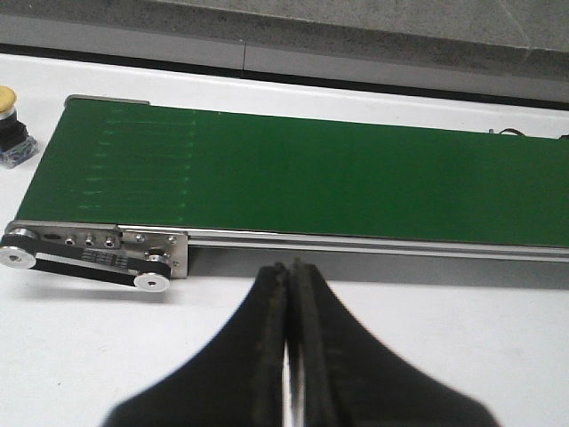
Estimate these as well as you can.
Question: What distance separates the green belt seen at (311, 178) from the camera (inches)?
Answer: 15.7 in

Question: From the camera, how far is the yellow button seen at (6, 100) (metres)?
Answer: 0.406 m

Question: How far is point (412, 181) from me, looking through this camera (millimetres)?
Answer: 415 mm

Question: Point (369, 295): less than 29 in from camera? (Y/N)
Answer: Y

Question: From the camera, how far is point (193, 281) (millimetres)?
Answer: 392 mm

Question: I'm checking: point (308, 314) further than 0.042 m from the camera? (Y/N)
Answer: Y

